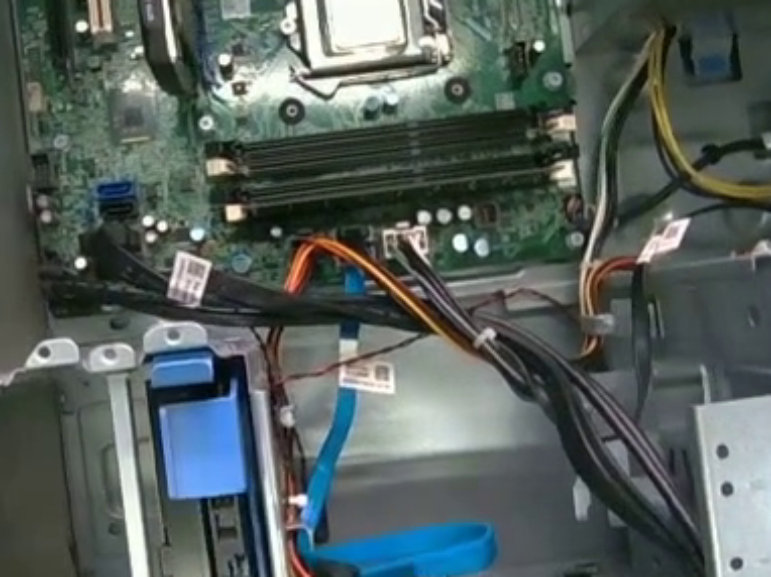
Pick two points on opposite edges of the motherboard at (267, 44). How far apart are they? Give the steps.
Real size ≈ 25.1 cm
Edge pixels: (19, 50), (564, 37)
Size in the image = √((564 − 19)² + (50 − 37)²) = 545 px
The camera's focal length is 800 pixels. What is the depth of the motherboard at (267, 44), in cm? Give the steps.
Depth = focal length × real size / size in the image = 800 × 25.1 / 545 = 36.8 cm
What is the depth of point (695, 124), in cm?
37.3
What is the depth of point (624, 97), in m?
0.35
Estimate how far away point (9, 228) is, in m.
0.32
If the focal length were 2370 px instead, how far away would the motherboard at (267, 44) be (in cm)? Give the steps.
Depth = focal length × real size / size in the image = 2370 × 25.1 / 545 = 109.2 cm
